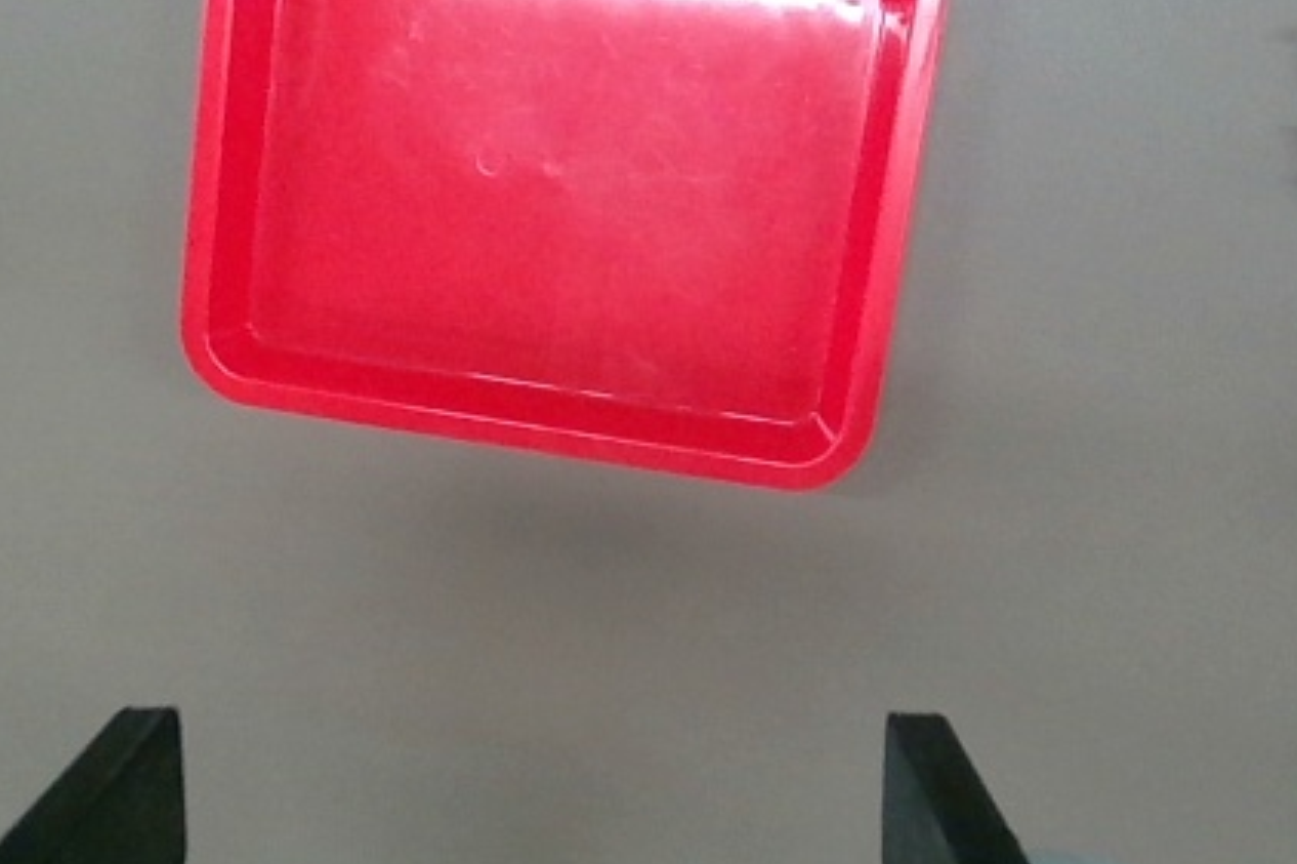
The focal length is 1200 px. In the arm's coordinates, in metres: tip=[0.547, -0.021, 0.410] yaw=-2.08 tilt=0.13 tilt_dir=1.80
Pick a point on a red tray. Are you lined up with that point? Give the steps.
Red tray: at (557, 149)
Spot straight below the gripper: (675, 263)
Offset right in the image ≈ -0.056 m
Offset up in the image ≈ 0.056 m
Image right, in the arm's axes = (cos(yaw), sin(yaw)) = (cos(-2.08), sin(-2.08)) = (-0.487, -0.873)
Image up, in the arm's axes = (-sin(yaw), cos(yaw)) = (0.873, -0.487)
Move = offset right × image right + offset up × image up = -0.056 × (-0.487, -0.873) + 0.056 × (0.873, -0.487) = (0.076, 0.022) m
New position = tip + move = (0.547, -0.021) + (0.076, 0.022) = (0.623, 0.001) m
Distance to move = √(0.076² + 0.022²) = 0.079 m
Lined up (within 0.02 m)? 0.079 ≥ 0.02, so no
